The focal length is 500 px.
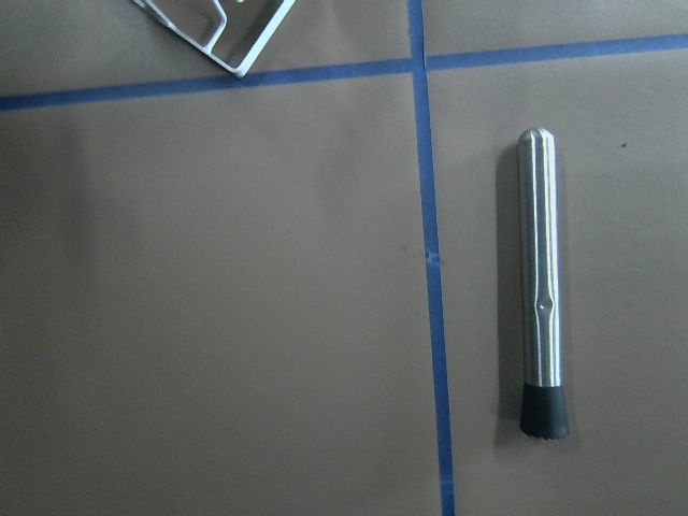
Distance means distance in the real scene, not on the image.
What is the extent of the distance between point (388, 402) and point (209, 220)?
0.18m

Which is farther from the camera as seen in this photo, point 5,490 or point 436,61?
point 5,490

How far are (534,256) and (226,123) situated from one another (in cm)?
23.2

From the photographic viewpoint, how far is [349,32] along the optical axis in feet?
1.12

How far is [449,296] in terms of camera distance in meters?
0.35

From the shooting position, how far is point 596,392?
1.170 feet

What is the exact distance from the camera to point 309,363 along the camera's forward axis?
35.9 centimetres

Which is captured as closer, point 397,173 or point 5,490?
point 397,173

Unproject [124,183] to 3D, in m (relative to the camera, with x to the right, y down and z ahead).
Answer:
(-0.155, -0.055, 0.352)

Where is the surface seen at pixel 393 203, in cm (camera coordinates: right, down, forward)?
(3.5, -4.0, 34.9)

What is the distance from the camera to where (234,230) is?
353mm

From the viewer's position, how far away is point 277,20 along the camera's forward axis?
339 mm

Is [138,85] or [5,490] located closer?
[138,85]

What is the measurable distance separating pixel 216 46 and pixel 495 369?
29.7 centimetres

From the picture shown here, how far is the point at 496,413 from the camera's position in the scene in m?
0.36

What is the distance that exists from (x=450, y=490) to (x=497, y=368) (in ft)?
0.32

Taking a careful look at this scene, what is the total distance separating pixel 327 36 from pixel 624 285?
26.9cm

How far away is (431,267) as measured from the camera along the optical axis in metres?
0.35

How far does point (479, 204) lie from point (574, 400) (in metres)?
0.16

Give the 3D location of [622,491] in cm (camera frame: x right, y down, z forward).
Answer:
(20.3, 16.8, 36.2)

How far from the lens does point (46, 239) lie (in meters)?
0.36
